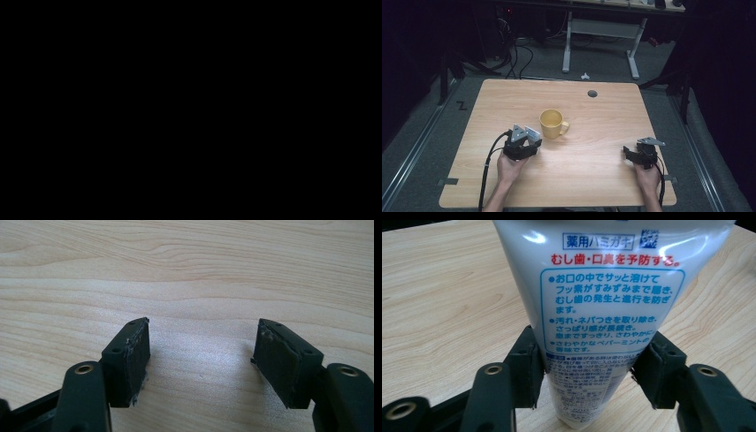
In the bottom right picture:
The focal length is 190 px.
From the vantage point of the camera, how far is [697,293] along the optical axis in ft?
0.86

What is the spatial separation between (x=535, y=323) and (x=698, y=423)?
61 mm

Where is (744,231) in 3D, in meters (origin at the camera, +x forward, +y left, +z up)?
(0.395, -0.361, 0.197)

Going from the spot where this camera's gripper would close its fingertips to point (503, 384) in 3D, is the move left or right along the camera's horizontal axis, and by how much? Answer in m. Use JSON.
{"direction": "left", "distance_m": 0.030}

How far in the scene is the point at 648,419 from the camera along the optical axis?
0.16m

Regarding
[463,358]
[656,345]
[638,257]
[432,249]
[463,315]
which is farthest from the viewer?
[432,249]

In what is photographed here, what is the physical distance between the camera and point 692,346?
20.7 cm

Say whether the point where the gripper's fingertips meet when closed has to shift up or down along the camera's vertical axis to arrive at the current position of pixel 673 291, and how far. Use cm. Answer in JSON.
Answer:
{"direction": "up", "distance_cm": 1.7}

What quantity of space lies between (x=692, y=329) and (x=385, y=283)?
378mm

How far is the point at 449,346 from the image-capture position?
0.625 ft

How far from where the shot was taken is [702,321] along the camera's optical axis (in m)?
0.23

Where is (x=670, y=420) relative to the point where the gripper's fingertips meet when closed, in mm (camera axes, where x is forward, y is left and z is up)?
(46, -76, -71)

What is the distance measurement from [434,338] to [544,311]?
19.2cm

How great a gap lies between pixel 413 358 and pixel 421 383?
0.095 ft

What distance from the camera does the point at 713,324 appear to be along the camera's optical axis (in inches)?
8.99

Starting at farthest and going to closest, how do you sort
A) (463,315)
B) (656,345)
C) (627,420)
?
(463,315), (627,420), (656,345)

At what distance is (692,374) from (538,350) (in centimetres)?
5.7

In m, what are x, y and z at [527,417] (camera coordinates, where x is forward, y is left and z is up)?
(0.155, 0.034, -0.074)

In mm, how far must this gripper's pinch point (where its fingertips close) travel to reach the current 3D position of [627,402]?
90

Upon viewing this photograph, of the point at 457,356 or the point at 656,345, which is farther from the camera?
the point at 457,356

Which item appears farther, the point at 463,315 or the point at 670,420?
the point at 463,315

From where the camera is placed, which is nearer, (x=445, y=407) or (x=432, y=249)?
(x=445, y=407)

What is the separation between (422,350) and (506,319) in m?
0.09

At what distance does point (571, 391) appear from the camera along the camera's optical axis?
0.280 ft

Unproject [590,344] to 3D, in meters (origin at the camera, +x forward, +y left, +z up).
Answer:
(0.064, -0.007, -0.006)

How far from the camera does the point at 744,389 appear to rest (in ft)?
0.59

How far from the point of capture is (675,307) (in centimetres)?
24.3
